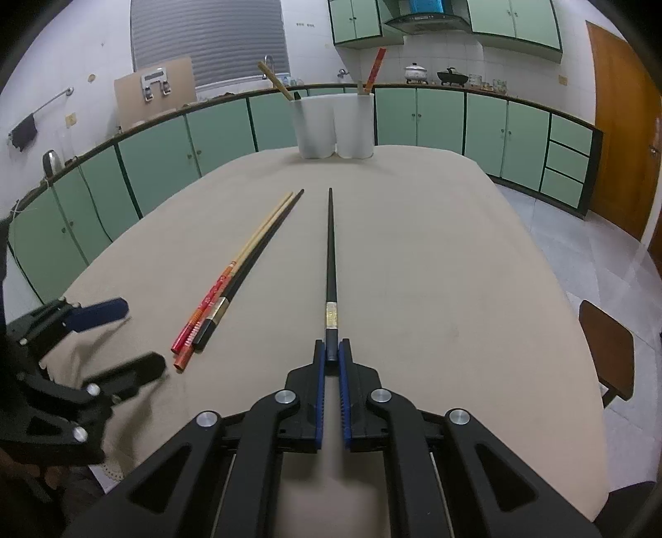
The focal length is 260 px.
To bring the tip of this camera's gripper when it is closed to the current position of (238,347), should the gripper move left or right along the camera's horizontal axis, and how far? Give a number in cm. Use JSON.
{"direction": "left", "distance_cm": 5.7}

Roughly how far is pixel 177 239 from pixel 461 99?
7.456 feet

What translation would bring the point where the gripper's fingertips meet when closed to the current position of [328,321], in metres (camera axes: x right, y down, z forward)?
(-0.003, -0.014, 0.017)

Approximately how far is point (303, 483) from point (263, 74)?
260.3 centimetres

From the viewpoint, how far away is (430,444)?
0.206 ft

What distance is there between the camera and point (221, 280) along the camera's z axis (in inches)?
7.30

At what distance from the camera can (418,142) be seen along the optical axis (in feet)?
6.66

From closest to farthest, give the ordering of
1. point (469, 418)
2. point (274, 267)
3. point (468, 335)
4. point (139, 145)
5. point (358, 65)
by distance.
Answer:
point (469, 418), point (468, 335), point (274, 267), point (139, 145), point (358, 65)

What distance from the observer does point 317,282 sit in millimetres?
179

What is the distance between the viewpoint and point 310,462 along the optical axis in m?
0.09

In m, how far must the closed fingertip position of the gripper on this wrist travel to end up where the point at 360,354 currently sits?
0.01

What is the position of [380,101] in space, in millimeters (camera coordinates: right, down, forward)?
(483, -1774, 2010)

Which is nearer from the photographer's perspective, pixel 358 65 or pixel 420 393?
pixel 420 393

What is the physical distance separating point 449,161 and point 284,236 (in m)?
0.38

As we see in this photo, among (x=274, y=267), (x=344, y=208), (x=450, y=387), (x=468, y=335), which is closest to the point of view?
(x=450, y=387)

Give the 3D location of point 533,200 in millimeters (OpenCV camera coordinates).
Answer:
(1602, -650, 1473)

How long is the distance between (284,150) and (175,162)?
42.73 inches

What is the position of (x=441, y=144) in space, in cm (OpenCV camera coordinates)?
(99.0, -123.2, 189.2)

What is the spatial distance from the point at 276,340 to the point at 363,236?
0.12m

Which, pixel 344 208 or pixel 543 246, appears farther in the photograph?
pixel 543 246

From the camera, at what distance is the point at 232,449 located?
0.06 meters

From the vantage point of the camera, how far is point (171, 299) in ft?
0.59

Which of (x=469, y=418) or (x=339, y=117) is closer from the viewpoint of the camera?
(x=469, y=418)

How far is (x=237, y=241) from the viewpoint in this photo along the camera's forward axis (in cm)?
23.6

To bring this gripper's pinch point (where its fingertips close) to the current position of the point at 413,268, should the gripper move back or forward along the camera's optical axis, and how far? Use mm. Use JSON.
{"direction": "forward", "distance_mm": 52}

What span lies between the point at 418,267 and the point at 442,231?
0.205ft

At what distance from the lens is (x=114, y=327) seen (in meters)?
0.16
